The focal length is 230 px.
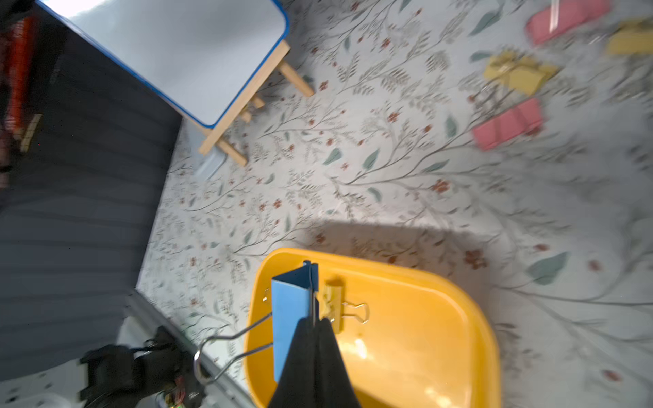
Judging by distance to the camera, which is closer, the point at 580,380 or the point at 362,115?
the point at 580,380

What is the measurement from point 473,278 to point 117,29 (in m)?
0.496

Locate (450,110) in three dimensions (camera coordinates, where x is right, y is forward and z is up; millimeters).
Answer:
(154, 263, 96)

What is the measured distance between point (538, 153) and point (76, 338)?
94.1cm

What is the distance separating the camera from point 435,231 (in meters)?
0.247

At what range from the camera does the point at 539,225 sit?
201 millimetres

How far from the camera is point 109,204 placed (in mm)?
583

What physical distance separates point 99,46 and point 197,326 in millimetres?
449

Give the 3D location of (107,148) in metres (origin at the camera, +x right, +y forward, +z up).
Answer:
(-0.522, 0.573, 0.120)

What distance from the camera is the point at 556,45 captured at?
21.9 cm

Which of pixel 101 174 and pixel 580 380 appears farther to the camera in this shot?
pixel 101 174

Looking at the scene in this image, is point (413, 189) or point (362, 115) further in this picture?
point (362, 115)

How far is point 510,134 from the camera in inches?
8.67

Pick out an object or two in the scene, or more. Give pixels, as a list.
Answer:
- box (442, 278)

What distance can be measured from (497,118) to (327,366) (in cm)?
25.6

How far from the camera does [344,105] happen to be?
0.352 m

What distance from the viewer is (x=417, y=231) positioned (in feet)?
0.842

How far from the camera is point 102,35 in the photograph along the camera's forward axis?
0.969 ft
